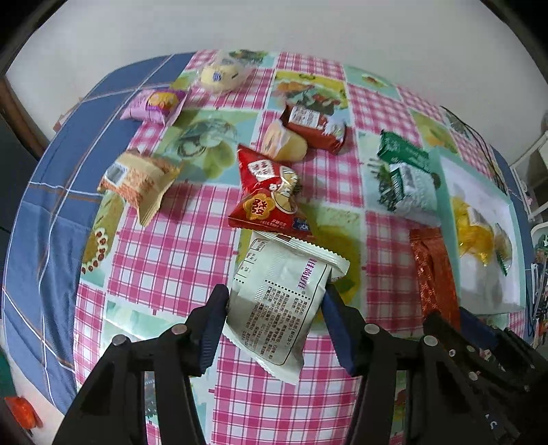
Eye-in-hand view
Prompt: In camera terms, the target is the purple pack near [160, 107]: what left/right, up/down and forward/back move should the white packet near [280, 278] make to get there?
Options: left 5.4 inches, down 6.9 inches and forward 3.1 inches | right 5.4 inches, down 6.9 inches and forward 3.1 inches | left 5.4 inches, up 6.9 inches and forward 3.1 inches | right 5.4 inches, up 6.9 inches and forward 3.1 inches
Response: left 5.4 inches, up 6.9 inches and forward 3.1 inches

Prompt: Looking at this image, is the white packet too wide for a gripper whose fingers open to 0.8 inches?
Options: Yes | No
Response: Yes

